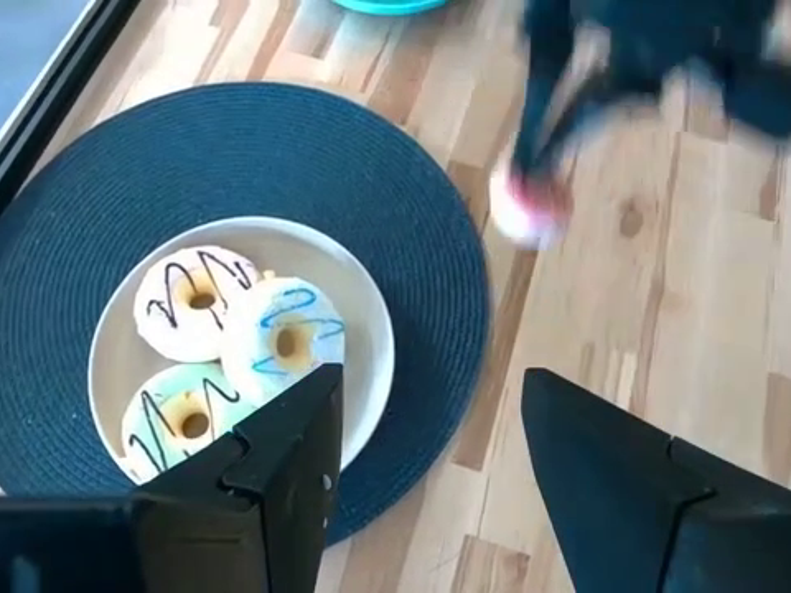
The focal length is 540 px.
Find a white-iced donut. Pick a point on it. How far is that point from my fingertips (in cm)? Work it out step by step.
Where the fingertips would meet: pixel (445, 395), depth: about 11.0 cm
White-iced donut: pixel (284, 323), depth: about 34.0 cm
Ahead = object depth - fingertip depth = 34.0 - 11.0 = 23.0 cm
Right of the fingertips: about -8.1 cm
Down from the fingertips: about -0.5 cm
Distance = sqrt(ahead^2 + right^2 + down^2) = sqrt(23.0^2 + (-8.1)^2 + (-0.5)^2) = 24.4 cm
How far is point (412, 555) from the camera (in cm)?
34.5
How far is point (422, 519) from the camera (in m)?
0.353
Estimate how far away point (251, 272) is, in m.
0.368
